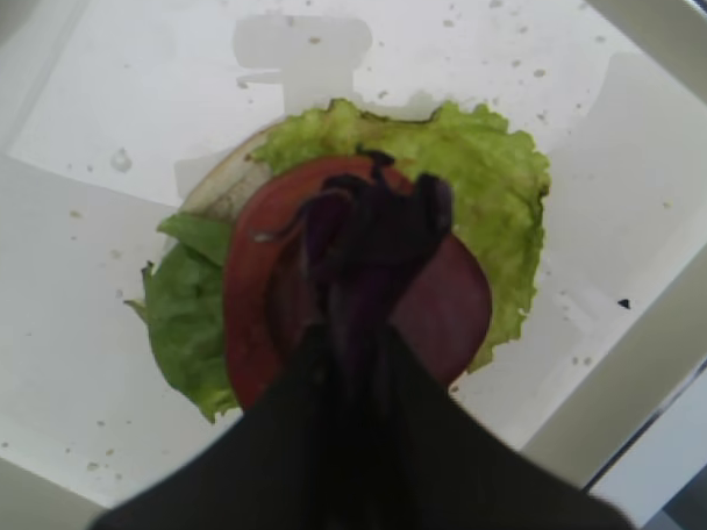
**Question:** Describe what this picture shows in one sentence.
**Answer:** A dark gripper seen from above holds a dark purple, leafy-looking piece over a stack of green lettuce, a red tomato-like slice and a purplish round slice on a bread-like base, in a white tray dotted with crumbs and droplets.

**Question:** How far off is the spot at [256, 309] from the surface at [581, 252]? No need to be exact. Reply in plain English.
**Answer:** Around 11 centimeters.

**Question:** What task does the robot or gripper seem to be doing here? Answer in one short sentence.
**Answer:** It seems to be assembling a sandwich or burger by adding a topping to the stack.

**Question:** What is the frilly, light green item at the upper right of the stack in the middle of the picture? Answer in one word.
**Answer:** Lettuce

**Question:** what is distance of the surface at [20, 336] to the camera
No need to be exact. Reply in plain English.
**Answer:** Roughly 19 centimeters.

